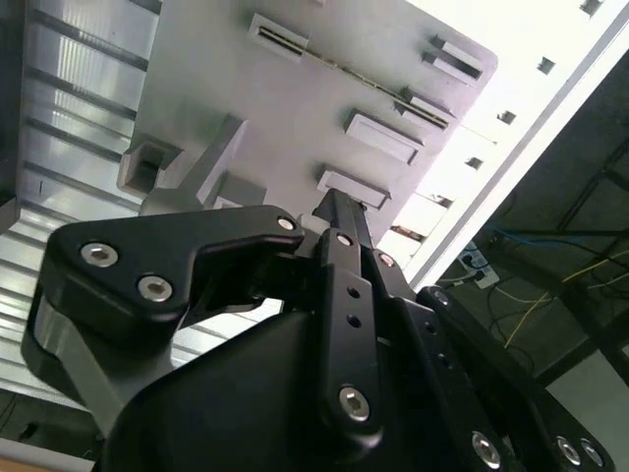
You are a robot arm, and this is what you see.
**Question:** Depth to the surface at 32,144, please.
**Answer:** 12.1 in.

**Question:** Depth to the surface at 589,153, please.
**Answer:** 44.8 in.

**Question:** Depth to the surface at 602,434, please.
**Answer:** 55.8 in.

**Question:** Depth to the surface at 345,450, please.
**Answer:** 2.4 in.

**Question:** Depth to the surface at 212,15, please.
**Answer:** 9.9 in.

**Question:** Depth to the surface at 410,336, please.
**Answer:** 3.6 in.

